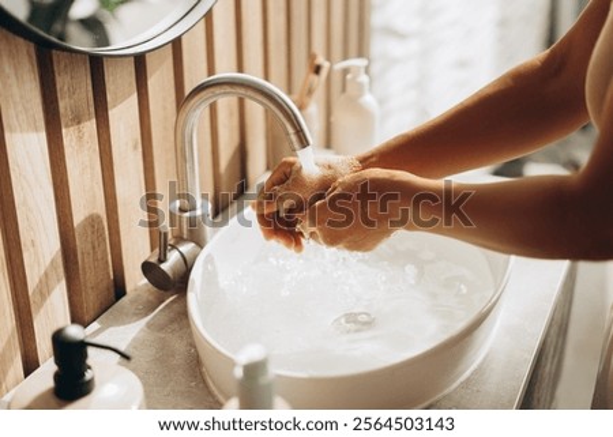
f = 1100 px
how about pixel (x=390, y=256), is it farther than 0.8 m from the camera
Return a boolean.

true

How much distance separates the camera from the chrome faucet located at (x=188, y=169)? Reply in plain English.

Relative to the camera, the chrome faucet located at (x=188, y=169) sits at a depth of 1.37 m.

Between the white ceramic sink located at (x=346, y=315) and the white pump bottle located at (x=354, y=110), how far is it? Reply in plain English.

A straight line from the white pump bottle located at (x=354, y=110) to the white ceramic sink located at (x=346, y=315) would be 0.45 m long.

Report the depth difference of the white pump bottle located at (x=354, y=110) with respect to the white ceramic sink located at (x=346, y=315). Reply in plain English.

In this image, the white pump bottle located at (x=354, y=110) is behind the white ceramic sink located at (x=346, y=315) by roughly 0.35 m.

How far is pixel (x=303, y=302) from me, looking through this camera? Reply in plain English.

The distance from the camera to pixel (x=303, y=302) is 1.37 m.

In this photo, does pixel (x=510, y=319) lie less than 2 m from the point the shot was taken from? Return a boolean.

true

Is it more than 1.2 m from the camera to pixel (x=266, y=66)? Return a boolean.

true

